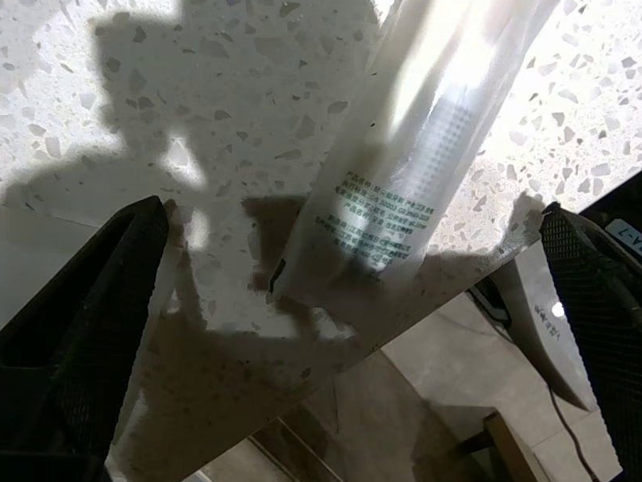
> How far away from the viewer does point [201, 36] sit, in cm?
roughly 11.9 cm
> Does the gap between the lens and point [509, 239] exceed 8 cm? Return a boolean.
true
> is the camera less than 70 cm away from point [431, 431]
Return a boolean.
false
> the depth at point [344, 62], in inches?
roughly 4.8 in
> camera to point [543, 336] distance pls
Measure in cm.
roughly 87.9 cm
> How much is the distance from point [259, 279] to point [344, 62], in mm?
roughly 60 mm
